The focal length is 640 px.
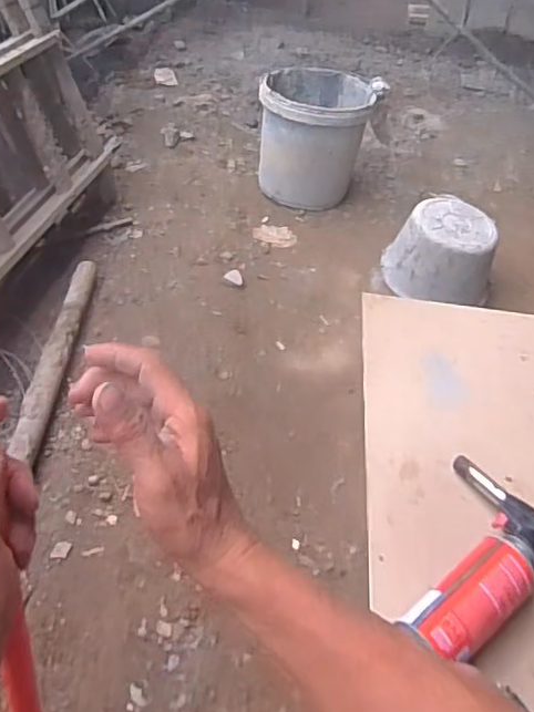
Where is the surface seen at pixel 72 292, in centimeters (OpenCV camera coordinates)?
(-41.7, -14.1, 135.8)

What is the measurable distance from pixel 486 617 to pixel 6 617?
0.52 m

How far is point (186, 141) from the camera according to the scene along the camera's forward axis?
6.382 ft

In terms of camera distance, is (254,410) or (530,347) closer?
(530,347)

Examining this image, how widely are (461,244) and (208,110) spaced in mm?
1135

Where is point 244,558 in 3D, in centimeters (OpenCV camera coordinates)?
(-1.5, 11.1, 41.1)

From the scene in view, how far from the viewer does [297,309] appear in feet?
4.78

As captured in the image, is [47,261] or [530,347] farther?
[47,261]

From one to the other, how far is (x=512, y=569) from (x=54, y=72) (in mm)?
1398

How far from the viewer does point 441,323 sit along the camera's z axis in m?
1.09

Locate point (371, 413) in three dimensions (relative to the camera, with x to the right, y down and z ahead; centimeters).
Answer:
(15.0, 7.1, 99.8)

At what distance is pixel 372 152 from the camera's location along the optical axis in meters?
1.96

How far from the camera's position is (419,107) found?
2.29 meters

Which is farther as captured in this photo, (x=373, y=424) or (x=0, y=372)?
(x=0, y=372)

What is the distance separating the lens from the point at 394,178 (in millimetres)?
1874

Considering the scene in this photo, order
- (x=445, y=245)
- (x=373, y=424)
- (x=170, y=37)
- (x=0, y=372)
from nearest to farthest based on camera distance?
(x=373, y=424) < (x=0, y=372) < (x=445, y=245) < (x=170, y=37)

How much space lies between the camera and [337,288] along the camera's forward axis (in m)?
1.51

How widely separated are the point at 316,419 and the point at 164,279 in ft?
1.59

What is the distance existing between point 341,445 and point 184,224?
0.73 meters

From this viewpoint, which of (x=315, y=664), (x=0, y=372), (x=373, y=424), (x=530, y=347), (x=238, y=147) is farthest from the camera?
(x=238, y=147)

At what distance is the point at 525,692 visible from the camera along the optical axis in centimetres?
80.6

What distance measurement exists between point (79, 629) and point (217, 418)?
40.6cm

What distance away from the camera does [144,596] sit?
3.326ft
